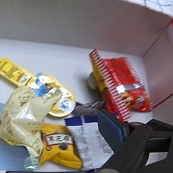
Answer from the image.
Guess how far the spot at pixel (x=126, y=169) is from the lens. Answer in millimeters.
68 millimeters
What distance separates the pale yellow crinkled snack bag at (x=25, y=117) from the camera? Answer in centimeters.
19.7 centimeters
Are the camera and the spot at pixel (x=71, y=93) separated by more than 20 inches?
no
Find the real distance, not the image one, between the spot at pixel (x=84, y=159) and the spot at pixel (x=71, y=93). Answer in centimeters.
9.1 centimeters
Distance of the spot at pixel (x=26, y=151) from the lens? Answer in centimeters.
22.9 centimeters
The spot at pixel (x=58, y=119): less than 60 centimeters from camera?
yes
